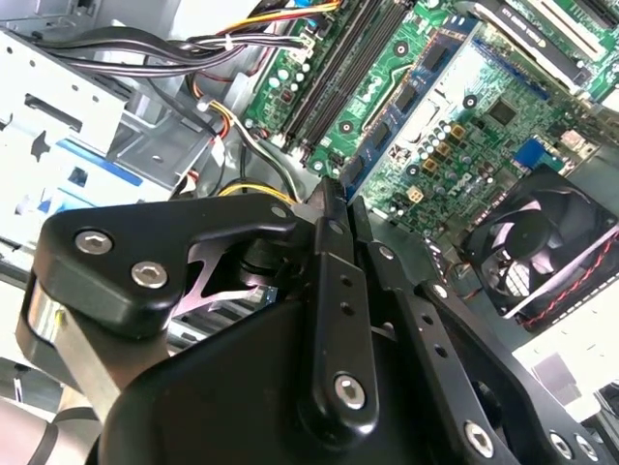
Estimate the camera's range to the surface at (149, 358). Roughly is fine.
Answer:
7 centimetres from the camera.
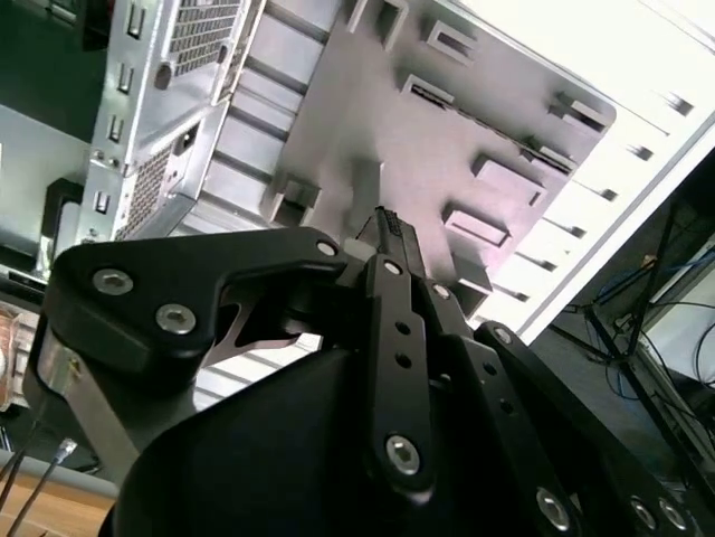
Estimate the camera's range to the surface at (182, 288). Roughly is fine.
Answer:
8 centimetres from the camera.
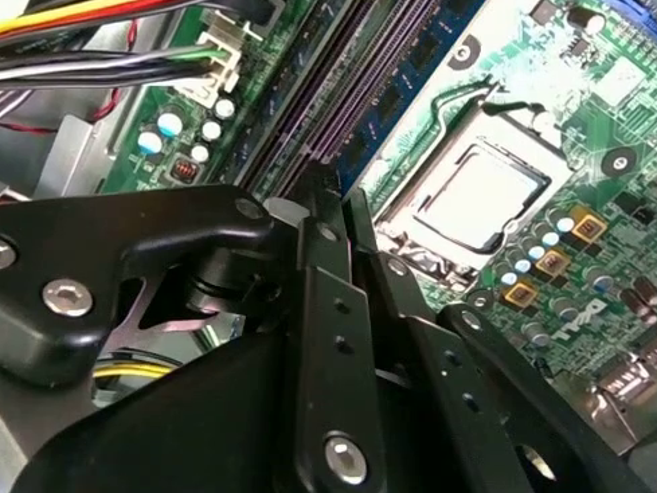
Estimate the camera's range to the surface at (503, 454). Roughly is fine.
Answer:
8 centimetres from the camera.
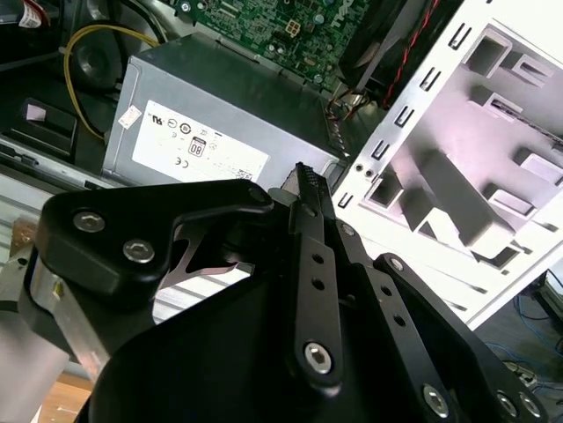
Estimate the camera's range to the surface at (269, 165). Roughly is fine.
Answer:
22 centimetres from the camera.
